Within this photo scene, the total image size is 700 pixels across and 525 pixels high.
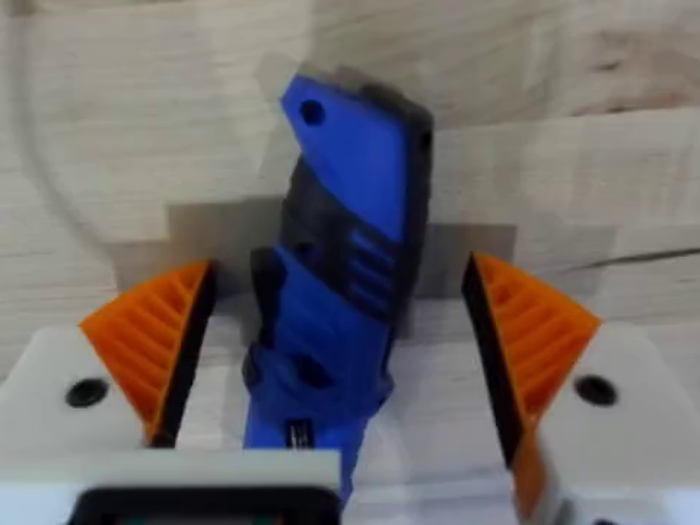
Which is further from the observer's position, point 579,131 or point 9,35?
point 579,131

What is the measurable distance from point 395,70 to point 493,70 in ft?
0.10

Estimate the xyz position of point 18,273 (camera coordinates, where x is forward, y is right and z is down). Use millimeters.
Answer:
(191, -122, 4)

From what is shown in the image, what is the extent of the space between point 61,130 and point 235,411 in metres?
0.14

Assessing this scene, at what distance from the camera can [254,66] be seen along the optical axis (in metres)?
0.16

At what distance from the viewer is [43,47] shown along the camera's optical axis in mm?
155

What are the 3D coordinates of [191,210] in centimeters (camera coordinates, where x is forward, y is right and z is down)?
(18.6, -5.6, -1.8)

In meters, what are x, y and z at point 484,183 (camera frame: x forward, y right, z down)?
(0.191, 0.048, -0.028)

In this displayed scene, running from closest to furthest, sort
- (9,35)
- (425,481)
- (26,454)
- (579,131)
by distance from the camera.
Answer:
(26,454), (9,35), (579,131), (425,481)

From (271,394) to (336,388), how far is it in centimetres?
2.6

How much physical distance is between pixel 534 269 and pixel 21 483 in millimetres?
179

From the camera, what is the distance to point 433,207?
0.19 metres

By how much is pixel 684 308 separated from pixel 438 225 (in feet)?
0.38

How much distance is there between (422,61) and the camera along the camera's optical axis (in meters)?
0.17

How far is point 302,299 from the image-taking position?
165mm

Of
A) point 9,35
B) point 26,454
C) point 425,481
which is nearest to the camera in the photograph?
point 26,454

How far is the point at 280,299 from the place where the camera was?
16.9 cm

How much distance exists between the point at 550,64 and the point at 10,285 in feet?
0.67

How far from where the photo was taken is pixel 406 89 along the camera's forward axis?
172 millimetres

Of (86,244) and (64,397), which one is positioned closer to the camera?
(64,397)

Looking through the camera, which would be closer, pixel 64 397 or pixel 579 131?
pixel 64 397

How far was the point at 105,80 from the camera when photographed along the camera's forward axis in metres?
0.16

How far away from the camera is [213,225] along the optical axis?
18.9 cm
